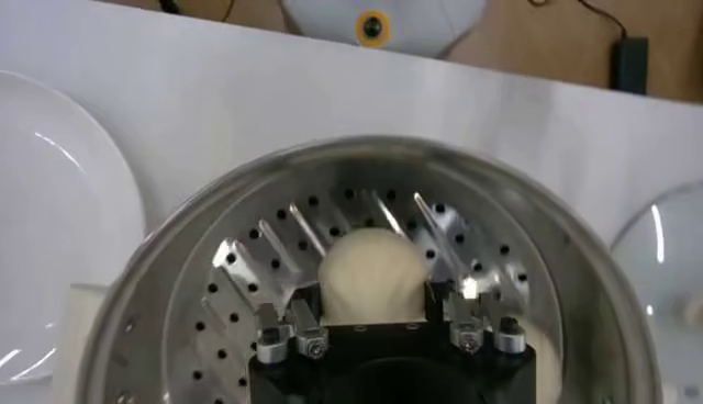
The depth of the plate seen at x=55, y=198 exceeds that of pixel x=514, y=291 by 11.6cm.
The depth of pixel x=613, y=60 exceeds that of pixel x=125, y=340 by 93.9cm.
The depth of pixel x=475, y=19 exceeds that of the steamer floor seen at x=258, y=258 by 67.1cm.
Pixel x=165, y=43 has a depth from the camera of 35.7cm.
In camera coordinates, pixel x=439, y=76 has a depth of 37.7cm.
